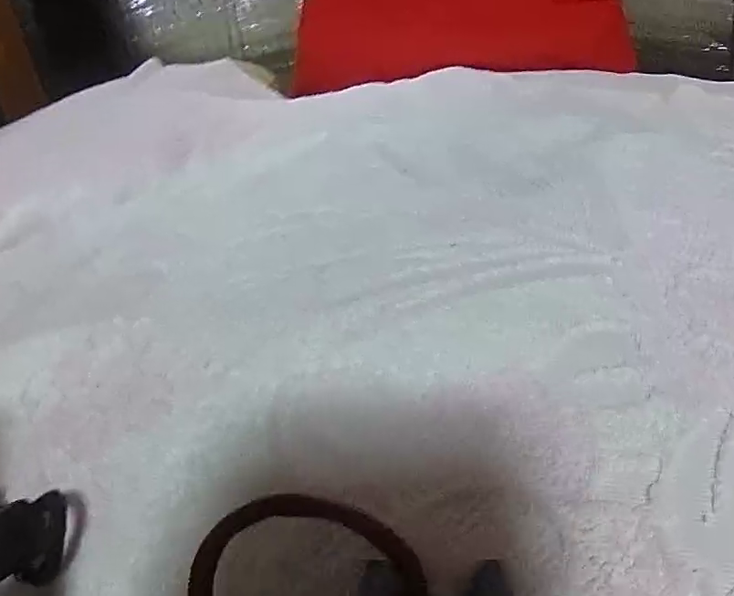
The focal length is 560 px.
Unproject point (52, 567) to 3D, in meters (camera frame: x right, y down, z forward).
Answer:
(-0.102, 0.077, 0.141)

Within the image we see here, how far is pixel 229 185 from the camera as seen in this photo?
0.367 meters

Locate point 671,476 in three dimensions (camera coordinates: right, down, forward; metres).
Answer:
(0.080, 0.044, 0.127)

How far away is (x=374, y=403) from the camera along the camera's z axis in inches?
6.65

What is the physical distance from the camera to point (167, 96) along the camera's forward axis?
51.6cm

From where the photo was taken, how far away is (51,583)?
14.1 cm

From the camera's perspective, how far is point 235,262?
26.6 centimetres

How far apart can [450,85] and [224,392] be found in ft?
1.139

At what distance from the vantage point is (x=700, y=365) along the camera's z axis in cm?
15.6

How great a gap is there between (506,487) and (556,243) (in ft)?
0.401

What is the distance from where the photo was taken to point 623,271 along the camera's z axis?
0.201 metres

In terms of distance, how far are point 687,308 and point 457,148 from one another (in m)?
0.189

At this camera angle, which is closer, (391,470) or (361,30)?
(391,470)

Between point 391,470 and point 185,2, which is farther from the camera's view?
point 185,2

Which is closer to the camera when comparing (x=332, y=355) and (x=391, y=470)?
(x=391, y=470)

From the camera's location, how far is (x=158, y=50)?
92.3 centimetres

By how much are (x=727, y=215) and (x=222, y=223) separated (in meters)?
0.264

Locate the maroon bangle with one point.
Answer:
[307,591]
